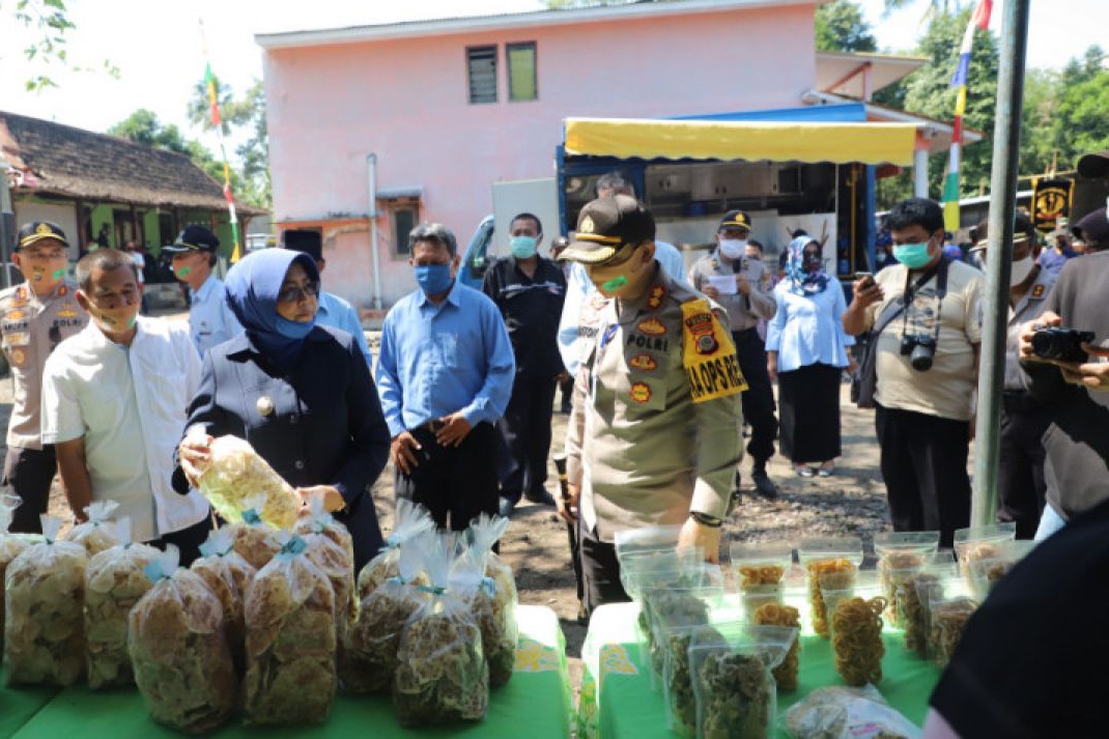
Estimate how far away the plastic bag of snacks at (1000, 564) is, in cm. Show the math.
Endpoints: (1029, 540), (975, 595)
True size ≈ 16.5 cm
Size in the image = √((1029 - 975)² + (595 - 540)²) = 77 px
Focal length ≈ 790 px
Distance from the camera = focal length · true size / size in the image = 790 · 16.5 / 77 = 169.3 cm
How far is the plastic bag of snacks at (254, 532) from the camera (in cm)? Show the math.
Endpoints: (244, 500), (266, 563)
True size ≈ 14.5 cm
Size in the image = √((266 - 244)² + (563 - 500)²) = 67 px
Distance from the camera = focal length · true size / size in the image = 790 · 14.5 / 67 = 171.0 cm
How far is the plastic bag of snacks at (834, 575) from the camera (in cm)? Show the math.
Endpoints: (822, 536), (825, 637)
True size ≈ 24.0 cm
Size in the image = √((825 - 822)² + (637 - 536)²) = 101 px
Distance from the camera = focal length · true size / size in the image = 790 · 24.0 / 101 = 187.7 cm
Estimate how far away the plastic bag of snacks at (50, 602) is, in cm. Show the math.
Endpoints: (47, 517), (43, 685)
True size ≈ 35.4 cm
Size in the image = √((47 - 43)² + (685 - 517)²) = 168 px
Distance from the camera = focal length · true size / size in the image = 790 · 35.4 / 168 = 166.5 cm
